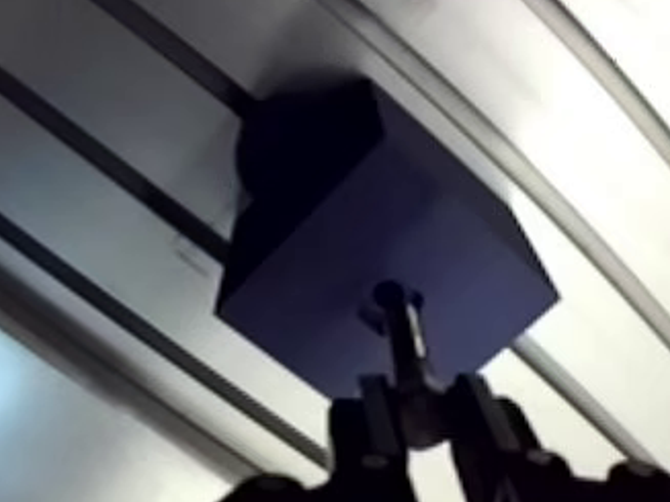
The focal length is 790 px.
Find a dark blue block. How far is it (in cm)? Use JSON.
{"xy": [371, 210], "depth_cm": 21.4}
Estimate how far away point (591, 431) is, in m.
0.34
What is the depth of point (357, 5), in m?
0.26
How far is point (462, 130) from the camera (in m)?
0.28
